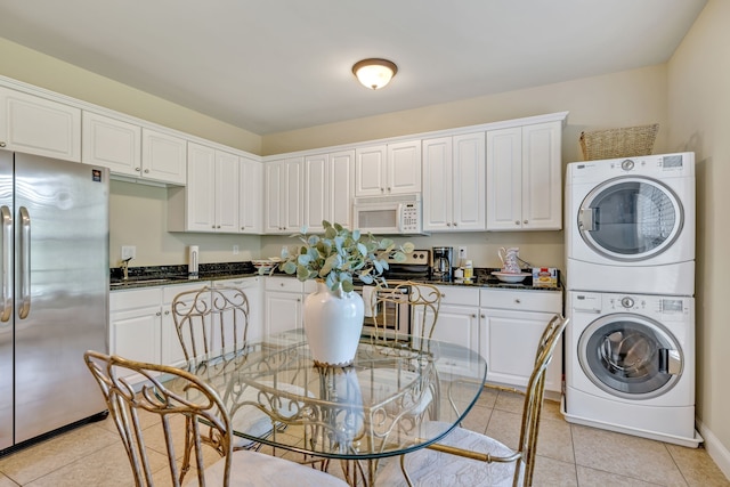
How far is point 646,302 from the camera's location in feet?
7.39

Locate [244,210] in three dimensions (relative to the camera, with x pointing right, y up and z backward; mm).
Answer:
(-1364, 375, -4102)

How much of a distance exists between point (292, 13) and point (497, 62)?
5.29ft

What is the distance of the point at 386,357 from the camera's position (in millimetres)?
1759

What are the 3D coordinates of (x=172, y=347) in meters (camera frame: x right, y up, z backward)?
(-1.64, -0.89, -3.09)

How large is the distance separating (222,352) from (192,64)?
7.56 feet

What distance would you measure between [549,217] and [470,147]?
35.7 inches

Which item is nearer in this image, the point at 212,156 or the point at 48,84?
the point at 48,84

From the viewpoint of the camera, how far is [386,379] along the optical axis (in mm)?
1490

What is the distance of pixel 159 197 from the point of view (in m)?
3.55

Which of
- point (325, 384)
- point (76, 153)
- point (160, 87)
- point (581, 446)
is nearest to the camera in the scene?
point (325, 384)

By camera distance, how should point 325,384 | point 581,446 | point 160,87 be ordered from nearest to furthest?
point 325,384 → point 581,446 → point 160,87

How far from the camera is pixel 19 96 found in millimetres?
2350

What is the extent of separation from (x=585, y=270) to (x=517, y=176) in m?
1.03

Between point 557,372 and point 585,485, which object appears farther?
point 557,372

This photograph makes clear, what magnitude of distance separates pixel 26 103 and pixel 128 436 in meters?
2.63

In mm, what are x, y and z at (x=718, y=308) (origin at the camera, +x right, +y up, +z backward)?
(2005, -369, -2055)

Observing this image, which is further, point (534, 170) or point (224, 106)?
point (224, 106)

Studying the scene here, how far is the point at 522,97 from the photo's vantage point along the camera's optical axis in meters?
3.37

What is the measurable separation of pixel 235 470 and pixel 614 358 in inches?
92.9

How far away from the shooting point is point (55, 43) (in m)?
2.58

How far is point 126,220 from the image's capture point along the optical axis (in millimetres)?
3264

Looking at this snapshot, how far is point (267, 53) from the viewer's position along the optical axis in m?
2.69
